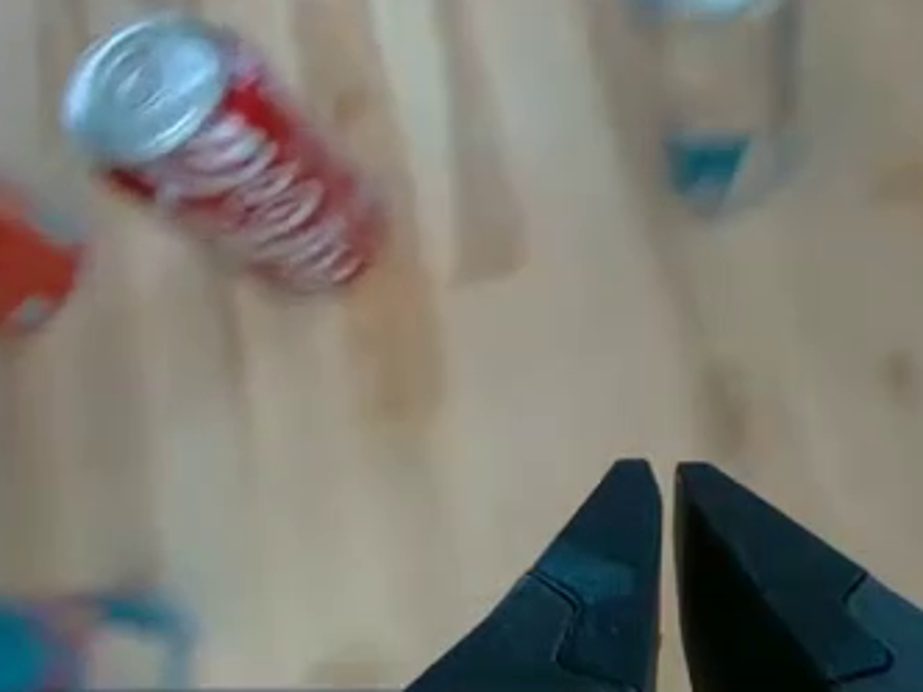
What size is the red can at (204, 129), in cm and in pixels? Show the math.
True size: about 12.6 cm
Endpoints: (87, 54), (380, 241)
Apparent size = sqrt((380 - 87)^2 + (241 - 54)^2) = 348 px
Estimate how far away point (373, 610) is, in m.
0.349
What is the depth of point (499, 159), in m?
0.394
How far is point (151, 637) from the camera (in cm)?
33.3
